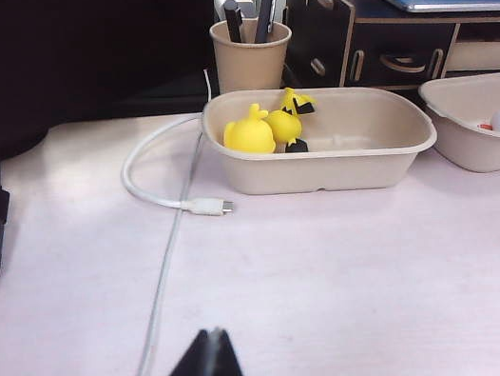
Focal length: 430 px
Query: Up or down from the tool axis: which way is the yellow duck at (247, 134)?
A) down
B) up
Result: A) down
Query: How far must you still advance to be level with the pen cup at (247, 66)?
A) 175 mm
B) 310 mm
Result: B) 310 mm
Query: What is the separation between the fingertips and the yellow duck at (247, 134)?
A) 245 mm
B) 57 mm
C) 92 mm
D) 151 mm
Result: A) 245 mm
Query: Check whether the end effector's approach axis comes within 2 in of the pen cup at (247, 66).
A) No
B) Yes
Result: B) Yes
